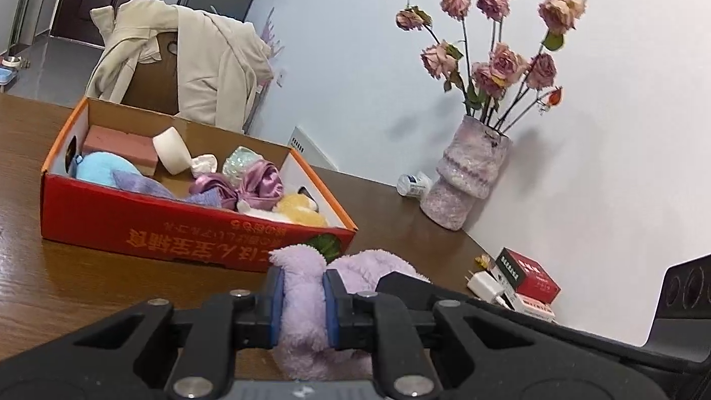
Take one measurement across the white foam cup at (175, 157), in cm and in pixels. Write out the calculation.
Actual size ≈ 5.7 cm
Edge pixels: (161, 133), (183, 171)
Size in the image = sqrt((183 - 161)^2 + (171 - 133)^2) = 44 px
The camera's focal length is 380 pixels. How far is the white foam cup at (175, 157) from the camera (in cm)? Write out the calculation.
Depth = focal length * actual size / size in the image = 380 * 5.7 / 44 = 49.2 cm
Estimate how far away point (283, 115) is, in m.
1.805
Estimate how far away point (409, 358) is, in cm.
6.7
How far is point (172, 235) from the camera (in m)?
0.325
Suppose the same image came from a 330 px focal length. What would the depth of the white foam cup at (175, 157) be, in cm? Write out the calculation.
Depth = focal length * actual size / size in the image = 330 * 5.7 / 44 = 42.8 cm
